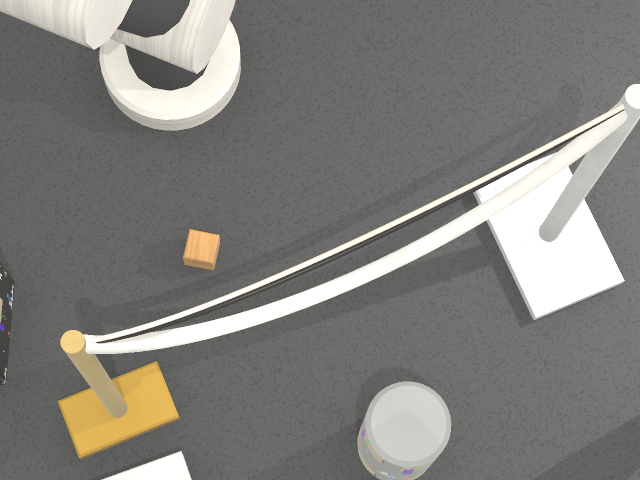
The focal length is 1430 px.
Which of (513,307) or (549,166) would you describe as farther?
(513,307)

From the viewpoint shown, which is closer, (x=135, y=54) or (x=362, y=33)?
(x=135, y=54)

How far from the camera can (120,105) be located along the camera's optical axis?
1261mm

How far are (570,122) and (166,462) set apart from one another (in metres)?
0.47

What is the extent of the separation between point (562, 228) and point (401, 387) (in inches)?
8.59

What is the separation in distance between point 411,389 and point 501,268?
0.656 feet

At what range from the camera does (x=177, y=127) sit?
49.83 inches

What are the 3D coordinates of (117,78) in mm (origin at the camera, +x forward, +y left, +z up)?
(1251, 178, 142)

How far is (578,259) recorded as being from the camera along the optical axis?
1239mm

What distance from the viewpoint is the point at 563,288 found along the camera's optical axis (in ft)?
4.04

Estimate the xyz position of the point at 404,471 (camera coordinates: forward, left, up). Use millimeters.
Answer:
(1110, -66, -180)

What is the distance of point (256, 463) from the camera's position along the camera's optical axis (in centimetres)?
119.8

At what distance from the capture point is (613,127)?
0.96 m

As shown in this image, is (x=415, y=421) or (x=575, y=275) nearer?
(x=415, y=421)

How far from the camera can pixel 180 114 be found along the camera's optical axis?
1.25 m

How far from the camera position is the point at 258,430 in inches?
47.47

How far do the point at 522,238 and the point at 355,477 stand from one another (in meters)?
0.25
